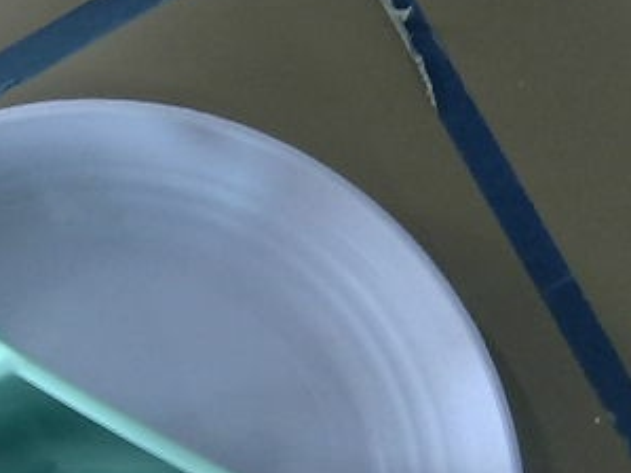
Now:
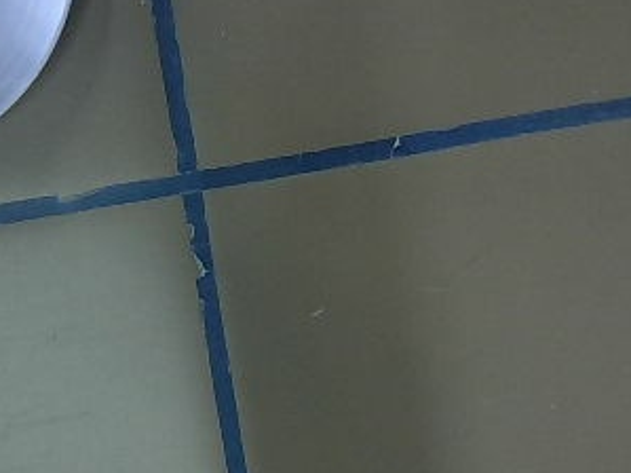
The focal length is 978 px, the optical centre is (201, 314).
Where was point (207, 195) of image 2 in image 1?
out of view
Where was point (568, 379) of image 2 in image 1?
out of view
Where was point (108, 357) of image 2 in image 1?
out of view
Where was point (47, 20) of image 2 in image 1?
out of view
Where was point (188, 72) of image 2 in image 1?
out of view
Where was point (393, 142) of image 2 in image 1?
out of view
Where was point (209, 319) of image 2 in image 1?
out of view
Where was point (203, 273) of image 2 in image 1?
out of view
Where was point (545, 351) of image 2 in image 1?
out of view
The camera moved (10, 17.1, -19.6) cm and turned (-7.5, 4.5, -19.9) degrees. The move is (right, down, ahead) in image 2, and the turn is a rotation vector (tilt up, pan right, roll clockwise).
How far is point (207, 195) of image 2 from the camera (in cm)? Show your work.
Same point in image 1: out of view, so can't triangulate
Depth by eye ≈ 47.4 cm
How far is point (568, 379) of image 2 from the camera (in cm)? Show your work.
Same point in image 1: out of view, so can't triangulate
Depth by eye ≈ 49.6 cm
